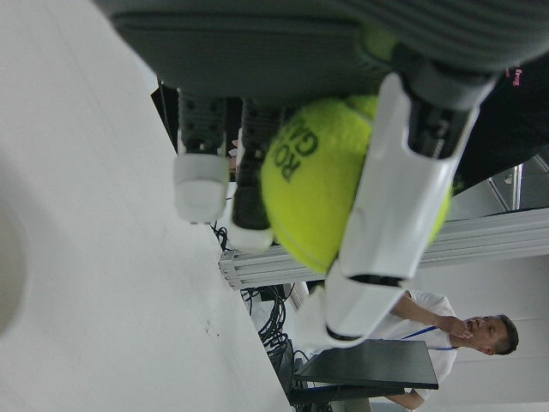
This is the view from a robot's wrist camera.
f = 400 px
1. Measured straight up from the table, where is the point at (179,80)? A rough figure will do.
240 millimeters
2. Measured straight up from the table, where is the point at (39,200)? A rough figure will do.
0 millimeters
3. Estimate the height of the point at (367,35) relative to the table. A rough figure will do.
285 millimeters
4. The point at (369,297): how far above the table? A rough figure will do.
276 millimeters
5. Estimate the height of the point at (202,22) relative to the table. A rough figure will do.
255 millimeters
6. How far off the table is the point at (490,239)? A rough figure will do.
416 millimeters
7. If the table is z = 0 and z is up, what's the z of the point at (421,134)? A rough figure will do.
292 millimeters
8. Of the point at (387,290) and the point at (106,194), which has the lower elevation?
the point at (106,194)
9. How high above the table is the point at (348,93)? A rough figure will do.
278 millimeters
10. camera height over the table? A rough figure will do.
283 millimeters
